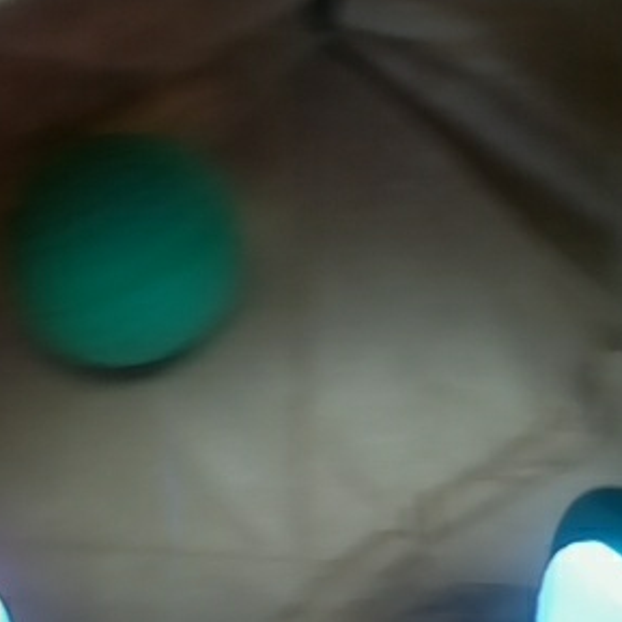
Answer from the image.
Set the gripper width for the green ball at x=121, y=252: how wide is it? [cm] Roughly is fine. 4 centimeters
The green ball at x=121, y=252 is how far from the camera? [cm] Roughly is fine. 13 centimeters
